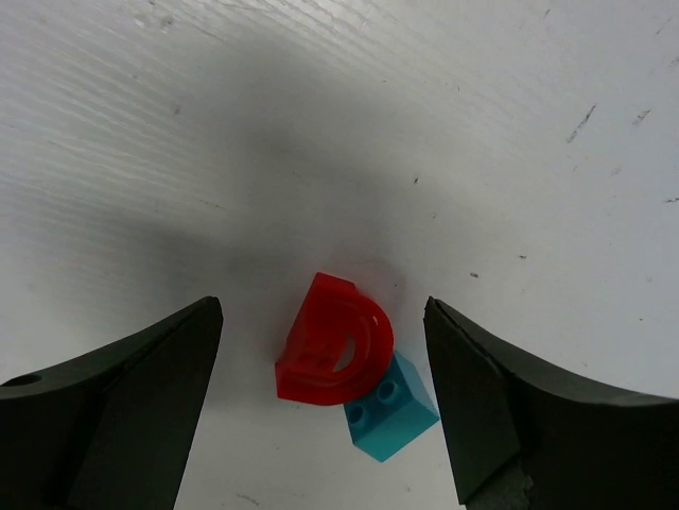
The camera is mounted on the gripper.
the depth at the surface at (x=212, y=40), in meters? 0.118m
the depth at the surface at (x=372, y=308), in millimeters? 161mm
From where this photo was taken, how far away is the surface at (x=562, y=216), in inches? 6.7in
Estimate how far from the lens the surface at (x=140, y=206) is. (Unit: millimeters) 136mm
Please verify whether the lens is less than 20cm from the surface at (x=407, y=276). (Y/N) Y
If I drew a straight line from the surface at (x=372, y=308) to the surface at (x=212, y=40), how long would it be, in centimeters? 10.4cm
